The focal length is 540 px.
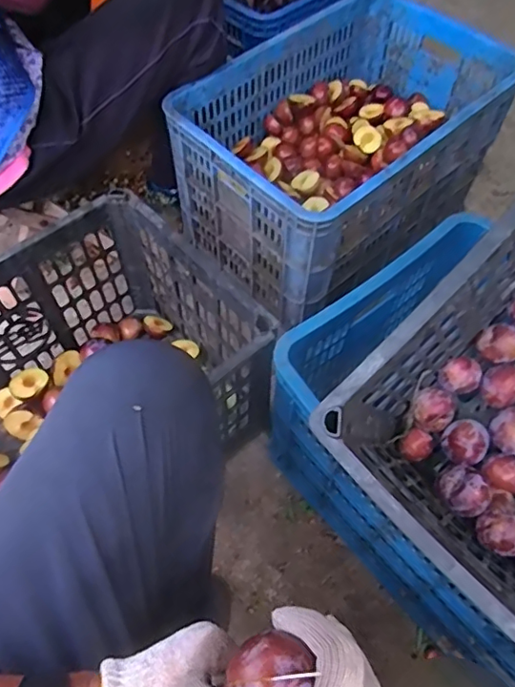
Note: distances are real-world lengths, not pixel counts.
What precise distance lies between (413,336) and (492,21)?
1548 millimetres

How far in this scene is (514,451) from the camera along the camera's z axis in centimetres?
62.4

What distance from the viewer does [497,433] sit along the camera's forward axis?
0.63 m

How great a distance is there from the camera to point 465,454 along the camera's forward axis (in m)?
0.64

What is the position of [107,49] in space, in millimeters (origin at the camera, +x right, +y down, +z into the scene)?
(-209, -406, 767)

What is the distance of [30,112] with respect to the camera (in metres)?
0.71

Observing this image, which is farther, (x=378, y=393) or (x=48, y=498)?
(x=378, y=393)

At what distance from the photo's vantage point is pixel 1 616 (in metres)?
0.38

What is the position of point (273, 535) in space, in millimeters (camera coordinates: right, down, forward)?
(23, 291, 796)

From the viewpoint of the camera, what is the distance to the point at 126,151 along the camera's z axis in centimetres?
124.5

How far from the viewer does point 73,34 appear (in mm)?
770

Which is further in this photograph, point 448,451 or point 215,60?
point 215,60

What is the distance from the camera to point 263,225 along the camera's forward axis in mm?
863

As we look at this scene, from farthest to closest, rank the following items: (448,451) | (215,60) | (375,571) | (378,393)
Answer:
(215,60)
(375,571)
(448,451)
(378,393)

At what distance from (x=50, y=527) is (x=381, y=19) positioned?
1.10 meters

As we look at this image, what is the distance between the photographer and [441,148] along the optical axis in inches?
34.61

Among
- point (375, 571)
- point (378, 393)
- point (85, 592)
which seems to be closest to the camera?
point (85, 592)

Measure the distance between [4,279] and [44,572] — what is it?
18.89 inches

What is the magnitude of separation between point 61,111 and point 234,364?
42.8cm

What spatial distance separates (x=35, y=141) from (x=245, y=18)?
1.755 feet

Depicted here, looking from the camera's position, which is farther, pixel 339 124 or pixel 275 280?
pixel 339 124

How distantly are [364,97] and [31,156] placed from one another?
0.69 meters

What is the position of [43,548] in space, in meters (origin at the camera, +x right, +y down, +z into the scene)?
(-0.165, 0.158, 0.399)
